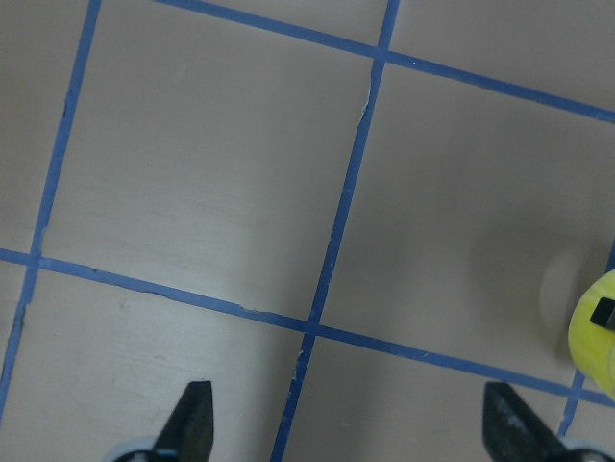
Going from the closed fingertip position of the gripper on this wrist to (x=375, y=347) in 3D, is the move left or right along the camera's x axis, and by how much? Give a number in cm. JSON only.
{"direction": "right", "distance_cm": 4.4}

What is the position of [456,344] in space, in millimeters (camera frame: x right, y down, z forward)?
(128, 97, 388)

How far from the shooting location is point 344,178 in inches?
14.85

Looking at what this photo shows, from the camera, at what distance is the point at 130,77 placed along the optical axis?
1.205ft

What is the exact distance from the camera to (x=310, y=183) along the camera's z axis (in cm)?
37.6

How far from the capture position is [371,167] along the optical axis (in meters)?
0.378

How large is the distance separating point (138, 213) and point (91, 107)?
0.311 feet

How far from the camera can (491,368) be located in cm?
39.0

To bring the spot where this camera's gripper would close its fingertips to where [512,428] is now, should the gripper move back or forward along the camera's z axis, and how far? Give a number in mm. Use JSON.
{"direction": "back", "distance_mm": 36}

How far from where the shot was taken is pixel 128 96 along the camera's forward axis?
1.207 feet

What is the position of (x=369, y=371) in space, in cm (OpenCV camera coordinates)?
(5.1, 12.0, 38.6)

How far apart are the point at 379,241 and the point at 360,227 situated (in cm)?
2.0

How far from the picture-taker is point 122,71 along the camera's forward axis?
36.7 centimetres

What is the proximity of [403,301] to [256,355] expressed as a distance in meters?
0.135

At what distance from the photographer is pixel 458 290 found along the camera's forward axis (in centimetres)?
38.5

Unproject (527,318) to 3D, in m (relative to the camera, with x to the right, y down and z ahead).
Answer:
(0.189, 0.074, 0.389)

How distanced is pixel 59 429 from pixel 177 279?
0.164 metres

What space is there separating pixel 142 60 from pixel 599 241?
41.8 centimetres

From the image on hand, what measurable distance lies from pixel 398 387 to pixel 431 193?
0.557ft

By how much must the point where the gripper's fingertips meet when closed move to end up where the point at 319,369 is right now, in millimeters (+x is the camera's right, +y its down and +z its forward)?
(-4, 60, 224)

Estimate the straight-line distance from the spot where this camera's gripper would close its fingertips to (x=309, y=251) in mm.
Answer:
223

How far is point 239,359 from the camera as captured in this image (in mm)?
382
